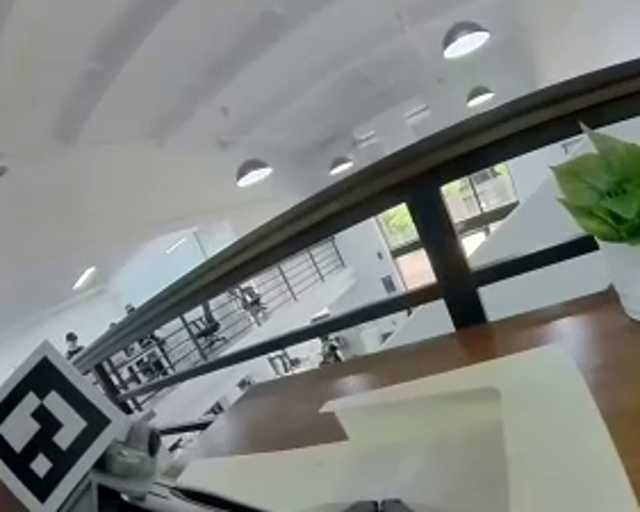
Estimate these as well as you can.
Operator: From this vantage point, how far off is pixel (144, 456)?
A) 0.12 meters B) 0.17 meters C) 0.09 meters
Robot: B
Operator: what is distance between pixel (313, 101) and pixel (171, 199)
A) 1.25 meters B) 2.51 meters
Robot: B
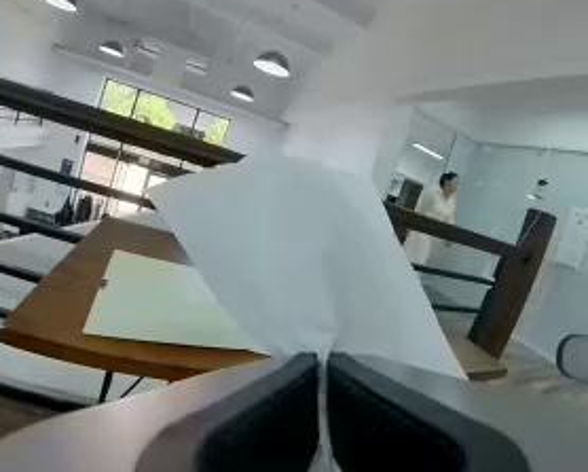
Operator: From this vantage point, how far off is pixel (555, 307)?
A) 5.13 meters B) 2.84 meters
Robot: B
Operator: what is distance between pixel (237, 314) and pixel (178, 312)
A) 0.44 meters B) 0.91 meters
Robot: A
